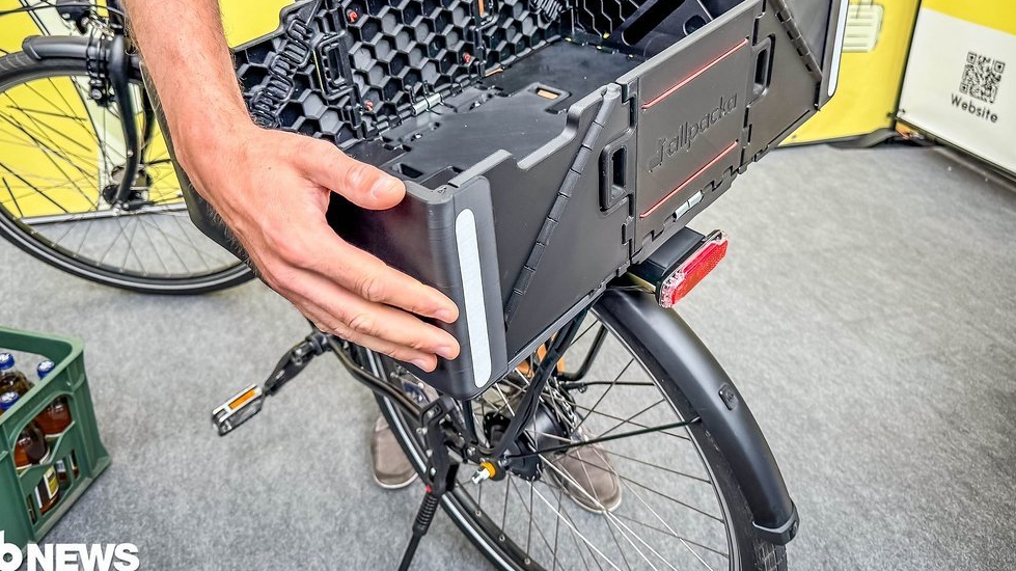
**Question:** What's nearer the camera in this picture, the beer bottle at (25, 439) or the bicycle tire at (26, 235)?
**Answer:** the beer bottle

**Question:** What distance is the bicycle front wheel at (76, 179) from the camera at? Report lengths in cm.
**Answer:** The camera is 239.7 cm from the bicycle front wheel at (76, 179).

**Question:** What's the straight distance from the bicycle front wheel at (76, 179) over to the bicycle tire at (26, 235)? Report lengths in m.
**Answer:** Estimated: 0.324 m.

